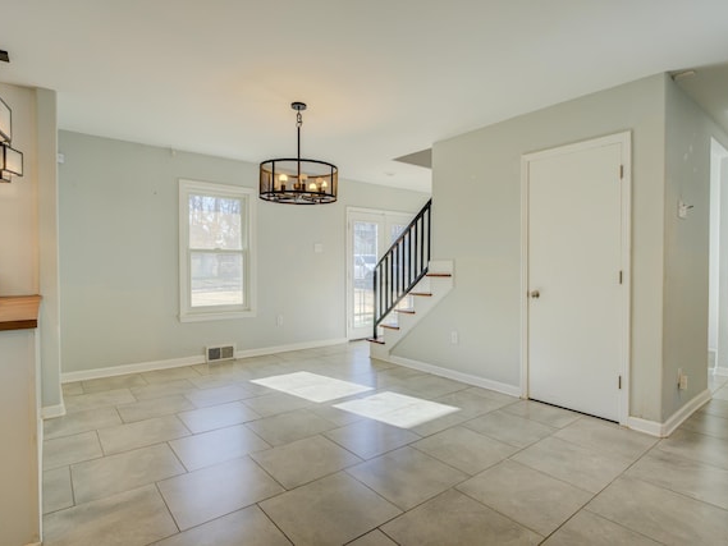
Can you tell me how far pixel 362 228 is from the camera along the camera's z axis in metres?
6.90

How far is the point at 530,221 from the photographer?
372cm

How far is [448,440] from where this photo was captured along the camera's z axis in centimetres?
291

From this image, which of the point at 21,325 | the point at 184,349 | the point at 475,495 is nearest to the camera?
the point at 21,325

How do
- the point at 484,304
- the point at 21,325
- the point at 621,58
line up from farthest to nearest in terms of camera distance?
the point at 484,304 > the point at 621,58 > the point at 21,325

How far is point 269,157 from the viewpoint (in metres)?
5.47

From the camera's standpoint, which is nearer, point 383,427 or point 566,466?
point 566,466

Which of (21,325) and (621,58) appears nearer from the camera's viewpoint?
(21,325)

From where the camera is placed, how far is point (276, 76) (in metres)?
3.10

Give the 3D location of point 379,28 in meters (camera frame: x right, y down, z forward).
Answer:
(0.09, -1.44, 2.46)

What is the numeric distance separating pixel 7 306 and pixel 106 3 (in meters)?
1.81

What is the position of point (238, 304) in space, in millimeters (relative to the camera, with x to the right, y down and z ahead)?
(-1677, 429, 5662)

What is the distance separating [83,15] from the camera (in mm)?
2398

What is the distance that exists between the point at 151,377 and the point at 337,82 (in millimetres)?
3631

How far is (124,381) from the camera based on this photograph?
447 cm

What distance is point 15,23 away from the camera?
2483 millimetres

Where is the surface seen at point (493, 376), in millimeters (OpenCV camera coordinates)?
(1278, 1022, 4089)

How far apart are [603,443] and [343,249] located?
14.8 ft

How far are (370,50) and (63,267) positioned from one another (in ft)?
12.6

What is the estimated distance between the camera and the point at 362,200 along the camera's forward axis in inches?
268

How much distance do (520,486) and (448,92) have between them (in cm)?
284

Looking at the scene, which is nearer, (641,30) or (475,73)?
(641,30)

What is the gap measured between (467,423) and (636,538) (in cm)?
144
